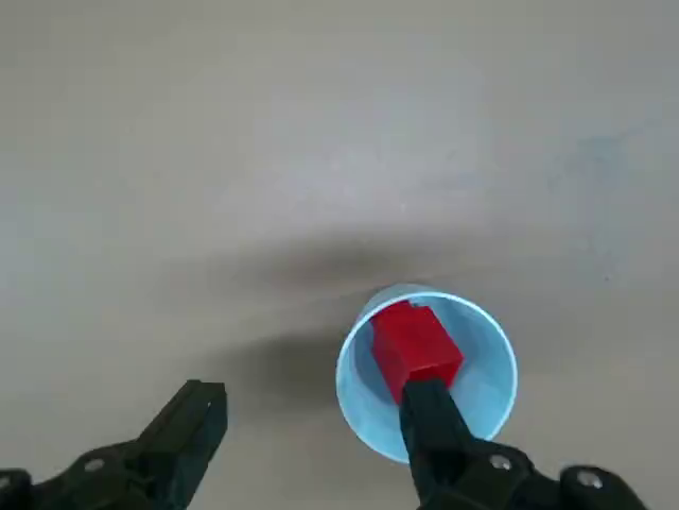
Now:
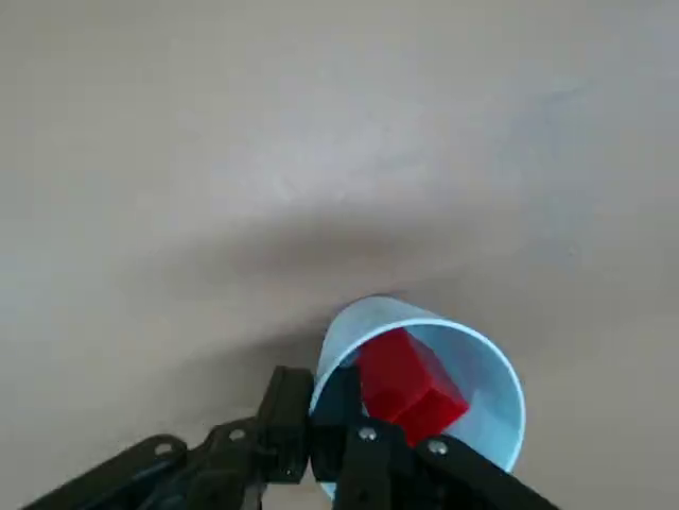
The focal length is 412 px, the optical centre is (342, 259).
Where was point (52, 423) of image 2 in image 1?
[125, 381]
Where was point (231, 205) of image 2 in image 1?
[308, 205]
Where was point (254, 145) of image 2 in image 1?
[334, 154]
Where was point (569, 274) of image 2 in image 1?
[603, 298]
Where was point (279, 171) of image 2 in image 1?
[354, 179]
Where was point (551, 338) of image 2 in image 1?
[581, 355]
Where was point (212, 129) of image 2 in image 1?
[300, 137]
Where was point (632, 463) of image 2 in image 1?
[648, 482]
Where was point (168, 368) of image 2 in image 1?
[233, 343]
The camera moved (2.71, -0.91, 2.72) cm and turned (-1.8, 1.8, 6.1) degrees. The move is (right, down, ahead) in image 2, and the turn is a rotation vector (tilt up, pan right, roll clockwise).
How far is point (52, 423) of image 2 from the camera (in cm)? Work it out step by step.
In image 1: (125, 381)
Lens distortion: small
With the camera's turn undone = (125, 381) rotated by (1.8, -1.8, -6.1) degrees = (124, 392)
Parallax in x = 124 - 52 = 72 px
Pixels from centre = 124 - 342 = -218 px
Depth = (focal length × move right - pixels from centre × move ahead) / parallax = (412 × 2.71 - (-218) × 2.72) / 72 = (1116.52 - (-592.96)) / 72 = 1709.48 / 72 = 23.7 cm
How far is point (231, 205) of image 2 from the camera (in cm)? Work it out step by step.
In image 1: (308, 205)
Lens distortion: small
With the camera's turn undone = (308, 205) rotated by (1.8, -1.8, -6.1) degrees = (288, 196)
Parallax in x = 288 - 231 = 57 px
Pixels from centre = 288 - 342 = -54 px
Depth = (focal length × move right - pixels from centre × move ahead) / parallax = (412 × 2.71 - (-54) × 2.72) / 57 = (1116.52 - (-146.88)) / 57 = 1263.4 / 57 = 22.2 cm
